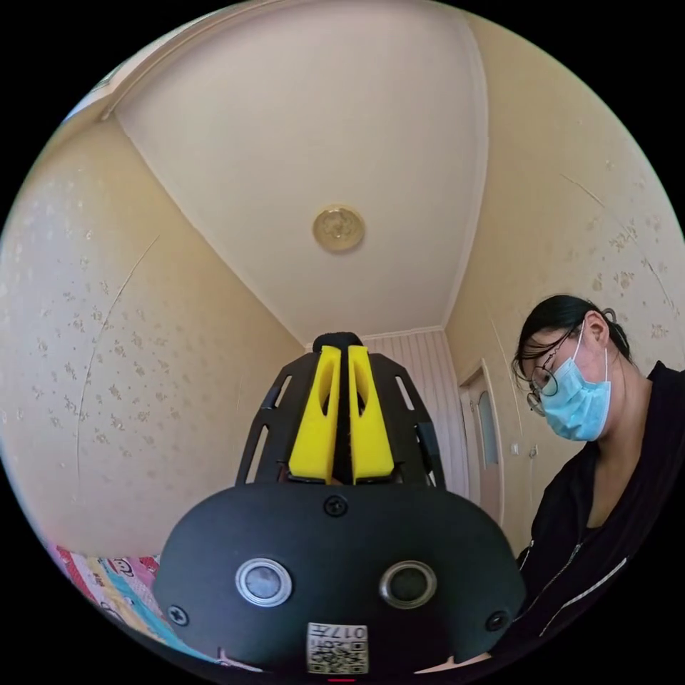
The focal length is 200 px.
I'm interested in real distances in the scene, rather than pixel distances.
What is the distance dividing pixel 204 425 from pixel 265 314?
1328 millimetres

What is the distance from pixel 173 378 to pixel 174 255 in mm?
863

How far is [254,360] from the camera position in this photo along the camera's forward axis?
1911 millimetres

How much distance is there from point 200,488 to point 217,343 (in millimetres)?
1153

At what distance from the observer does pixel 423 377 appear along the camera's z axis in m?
2.713

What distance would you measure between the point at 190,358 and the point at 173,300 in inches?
17.01

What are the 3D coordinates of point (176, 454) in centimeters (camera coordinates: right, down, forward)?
(-111.2, 70.1, 94.3)

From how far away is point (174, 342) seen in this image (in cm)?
107.0

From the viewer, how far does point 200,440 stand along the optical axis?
1.171m

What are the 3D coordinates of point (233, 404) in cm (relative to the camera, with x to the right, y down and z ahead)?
(-96.0, 47.9, 156.7)

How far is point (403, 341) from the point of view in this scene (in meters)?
3.012

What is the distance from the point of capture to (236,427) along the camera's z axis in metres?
1.554

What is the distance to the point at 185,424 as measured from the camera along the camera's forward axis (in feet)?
3.521

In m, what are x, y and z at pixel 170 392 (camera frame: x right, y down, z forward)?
(-1.135, 0.285, 1.003)

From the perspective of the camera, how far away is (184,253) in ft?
3.658

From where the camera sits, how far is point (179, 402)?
106.3cm

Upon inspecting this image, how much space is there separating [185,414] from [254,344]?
99.1 centimetres

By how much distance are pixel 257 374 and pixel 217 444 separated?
2.659ft
